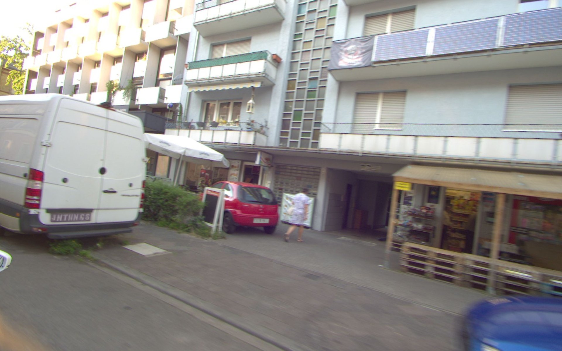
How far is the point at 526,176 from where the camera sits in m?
7.08

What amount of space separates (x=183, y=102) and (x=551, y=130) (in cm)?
1465

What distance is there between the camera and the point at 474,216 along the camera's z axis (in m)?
9.89

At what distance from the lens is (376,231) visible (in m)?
14.4

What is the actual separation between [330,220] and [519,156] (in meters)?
6.39

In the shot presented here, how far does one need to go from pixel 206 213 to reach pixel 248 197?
215 centimetres

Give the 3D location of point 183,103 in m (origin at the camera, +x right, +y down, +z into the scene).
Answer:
(-5.13, -4.01, 15.05)

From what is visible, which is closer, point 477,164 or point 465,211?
point 477,164

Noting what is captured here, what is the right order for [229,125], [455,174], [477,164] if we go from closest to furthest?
[455,174] → [477,164] → [229,125]

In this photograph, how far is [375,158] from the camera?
9.22m

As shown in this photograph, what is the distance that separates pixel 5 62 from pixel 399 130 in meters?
58.9

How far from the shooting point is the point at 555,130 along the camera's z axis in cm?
777

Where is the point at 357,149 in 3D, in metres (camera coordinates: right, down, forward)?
(2.41, -1.06, 9.23)

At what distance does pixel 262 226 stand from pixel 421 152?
5036mm

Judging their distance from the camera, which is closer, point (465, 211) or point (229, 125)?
point (465, 211)

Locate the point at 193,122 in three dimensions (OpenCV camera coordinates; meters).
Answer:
(-4.52, -3.00, 14.71)

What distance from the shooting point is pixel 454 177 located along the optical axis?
21.4 feet

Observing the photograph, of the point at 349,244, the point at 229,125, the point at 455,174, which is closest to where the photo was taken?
the point at 455,174

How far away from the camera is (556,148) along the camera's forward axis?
24.3 feet

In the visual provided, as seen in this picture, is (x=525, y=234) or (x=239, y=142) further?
(x=239, y=142)

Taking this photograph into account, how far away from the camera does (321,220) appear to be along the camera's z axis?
436 inches

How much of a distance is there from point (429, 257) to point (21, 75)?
62.2 metres

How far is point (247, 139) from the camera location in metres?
11.6
